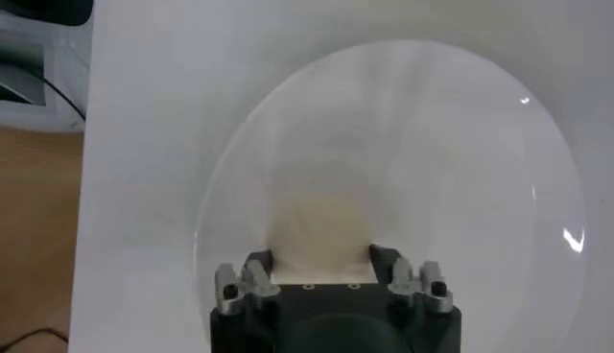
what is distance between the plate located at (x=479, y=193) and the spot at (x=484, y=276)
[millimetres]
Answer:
approx 72mm
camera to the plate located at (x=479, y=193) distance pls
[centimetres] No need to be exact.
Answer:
Its depth is about 26cm.
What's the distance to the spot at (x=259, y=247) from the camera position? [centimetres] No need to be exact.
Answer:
It's roughly 25cm from the lens.
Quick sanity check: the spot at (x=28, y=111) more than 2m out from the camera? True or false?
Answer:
false
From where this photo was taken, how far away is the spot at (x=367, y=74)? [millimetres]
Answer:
224mm or so.
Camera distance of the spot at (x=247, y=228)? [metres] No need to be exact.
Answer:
0.23m or so.
